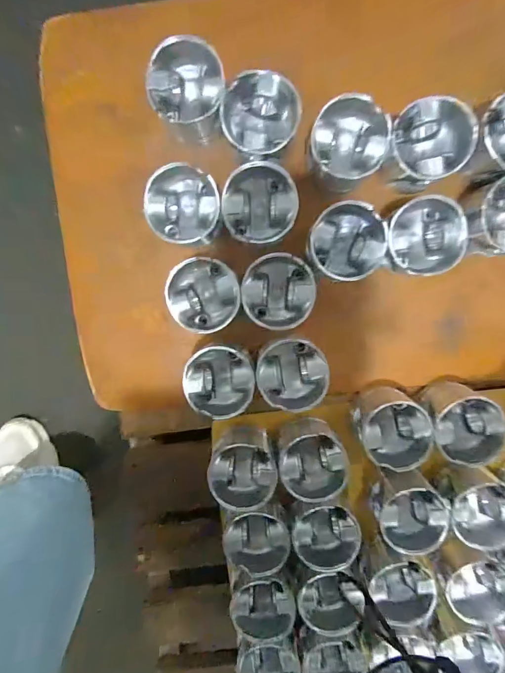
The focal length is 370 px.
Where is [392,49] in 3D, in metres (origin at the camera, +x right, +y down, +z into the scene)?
(0.203, -0.416, 0.531)

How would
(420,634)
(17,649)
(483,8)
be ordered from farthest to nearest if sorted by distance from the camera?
(420,634) > (483,8) > (17,649)

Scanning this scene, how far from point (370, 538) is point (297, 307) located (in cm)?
35.0

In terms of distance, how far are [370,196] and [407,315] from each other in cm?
17.4

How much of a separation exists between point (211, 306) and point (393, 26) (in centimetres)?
46.8

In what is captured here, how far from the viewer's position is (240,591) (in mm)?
486

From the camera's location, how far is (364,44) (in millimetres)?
539

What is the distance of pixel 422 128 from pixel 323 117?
11.7 cm

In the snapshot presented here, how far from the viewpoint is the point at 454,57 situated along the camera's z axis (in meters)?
0.500

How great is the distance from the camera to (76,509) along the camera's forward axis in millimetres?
514

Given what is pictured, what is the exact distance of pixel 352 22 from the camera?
525mm

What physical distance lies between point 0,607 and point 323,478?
0.382 meters

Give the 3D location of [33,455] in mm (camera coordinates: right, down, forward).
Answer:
(-364, 198, 609)

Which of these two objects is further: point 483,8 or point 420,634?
point 420,634

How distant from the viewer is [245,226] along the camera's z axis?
452mm

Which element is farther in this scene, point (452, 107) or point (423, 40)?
point (423, 40)

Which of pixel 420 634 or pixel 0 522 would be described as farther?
pixel 420 634

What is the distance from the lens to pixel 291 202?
1.356 feet

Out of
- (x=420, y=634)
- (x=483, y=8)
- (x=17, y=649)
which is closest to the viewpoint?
(x=17, y=649)

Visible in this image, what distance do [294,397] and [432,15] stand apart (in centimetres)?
53.4

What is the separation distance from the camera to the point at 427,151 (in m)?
0.436

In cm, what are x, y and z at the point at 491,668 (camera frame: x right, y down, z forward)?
(32.3, 44.8, 49.5)

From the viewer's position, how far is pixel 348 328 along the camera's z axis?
0.521 meters
